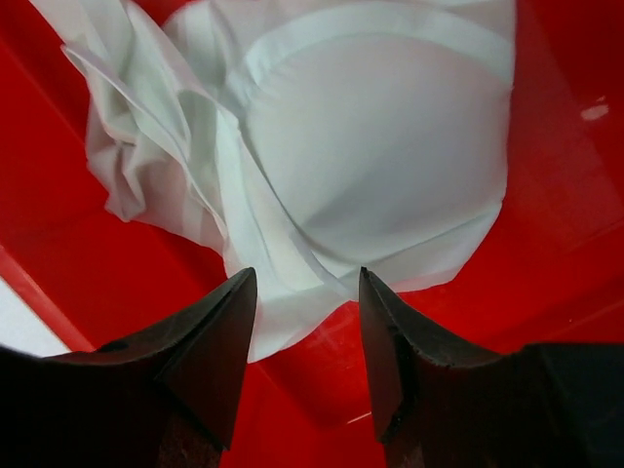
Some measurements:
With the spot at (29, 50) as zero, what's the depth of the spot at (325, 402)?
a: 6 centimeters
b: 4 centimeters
a: 6 centimeters
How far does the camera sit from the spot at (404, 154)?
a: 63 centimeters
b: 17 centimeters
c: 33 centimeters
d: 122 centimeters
b: 17 centimeters
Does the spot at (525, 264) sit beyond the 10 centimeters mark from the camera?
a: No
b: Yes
b: Yes
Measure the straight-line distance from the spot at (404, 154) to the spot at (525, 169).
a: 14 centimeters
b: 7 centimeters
b: 7 centimeters
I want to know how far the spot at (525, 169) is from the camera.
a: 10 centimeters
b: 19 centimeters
b: 19 centimeters
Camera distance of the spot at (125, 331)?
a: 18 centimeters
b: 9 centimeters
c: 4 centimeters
a: 18 centimeters
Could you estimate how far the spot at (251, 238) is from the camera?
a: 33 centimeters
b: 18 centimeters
b: 18 centimeters
